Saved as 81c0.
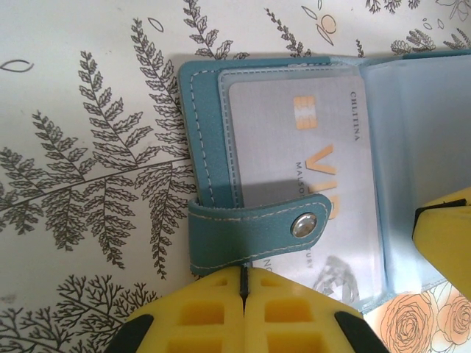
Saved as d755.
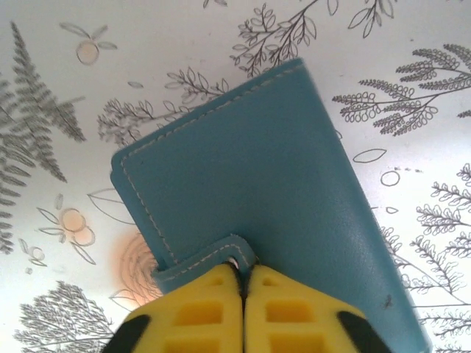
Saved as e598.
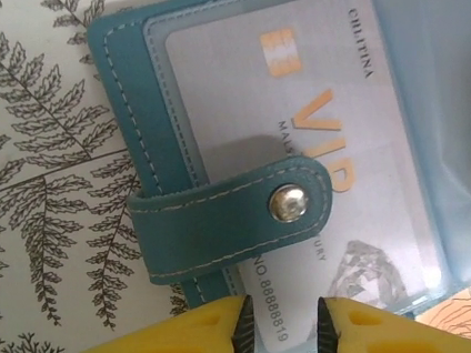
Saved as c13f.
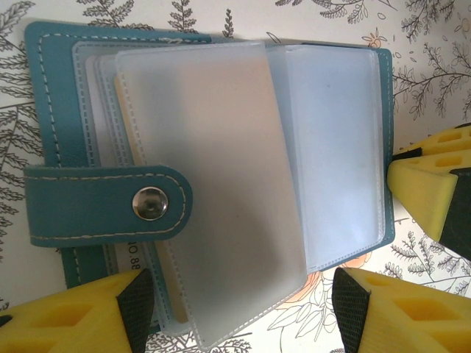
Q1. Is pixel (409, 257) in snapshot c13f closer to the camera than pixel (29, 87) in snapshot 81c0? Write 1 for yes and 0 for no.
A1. 0

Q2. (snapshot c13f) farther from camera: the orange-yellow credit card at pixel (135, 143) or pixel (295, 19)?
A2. Pixel (295, 19)

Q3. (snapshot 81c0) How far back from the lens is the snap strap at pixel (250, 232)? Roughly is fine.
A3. 9 cm

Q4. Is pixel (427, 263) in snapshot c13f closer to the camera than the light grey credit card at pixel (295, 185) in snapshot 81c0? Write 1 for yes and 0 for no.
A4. 0

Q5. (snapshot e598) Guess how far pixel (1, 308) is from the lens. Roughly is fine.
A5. 11 cm

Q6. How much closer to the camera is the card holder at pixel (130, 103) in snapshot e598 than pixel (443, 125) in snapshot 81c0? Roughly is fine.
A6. 2 cm

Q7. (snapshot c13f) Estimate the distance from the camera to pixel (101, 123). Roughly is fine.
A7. 9 cm

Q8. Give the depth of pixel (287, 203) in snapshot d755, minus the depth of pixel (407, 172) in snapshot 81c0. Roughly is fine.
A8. -3 cm

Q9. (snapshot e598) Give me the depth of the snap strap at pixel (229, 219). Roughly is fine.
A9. 10 cm

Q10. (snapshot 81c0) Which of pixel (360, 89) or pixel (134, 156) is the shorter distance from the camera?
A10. Pixel (134, 156)

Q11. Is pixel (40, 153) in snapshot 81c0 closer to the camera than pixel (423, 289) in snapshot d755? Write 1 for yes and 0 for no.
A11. 1

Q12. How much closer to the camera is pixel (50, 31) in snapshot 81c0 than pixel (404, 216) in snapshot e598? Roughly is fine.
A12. 4 cm

